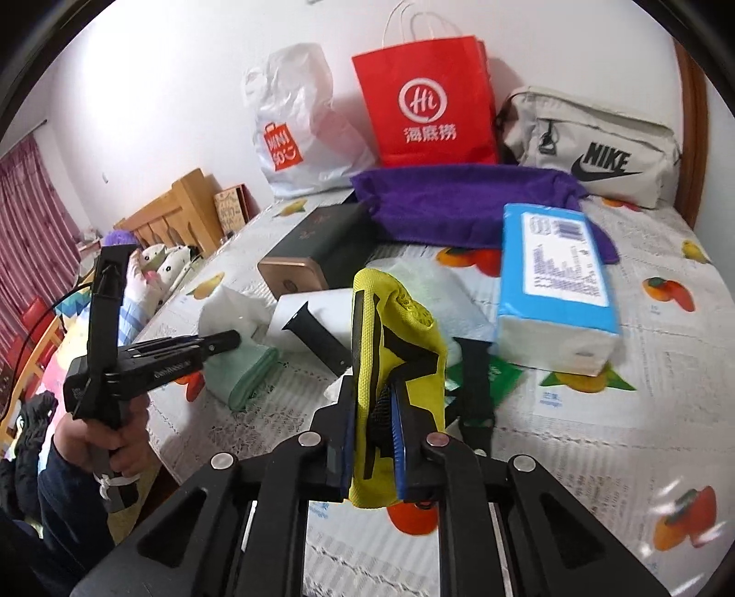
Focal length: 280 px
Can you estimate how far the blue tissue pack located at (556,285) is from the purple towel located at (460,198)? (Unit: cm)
28.7cm

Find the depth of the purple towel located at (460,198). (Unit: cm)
40.4cm

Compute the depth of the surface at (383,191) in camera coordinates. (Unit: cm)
46.6cm

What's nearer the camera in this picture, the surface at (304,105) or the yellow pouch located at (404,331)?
The yellow pouch located at (404,331)

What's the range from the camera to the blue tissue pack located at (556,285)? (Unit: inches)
6.5in

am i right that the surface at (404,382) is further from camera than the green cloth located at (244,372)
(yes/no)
No

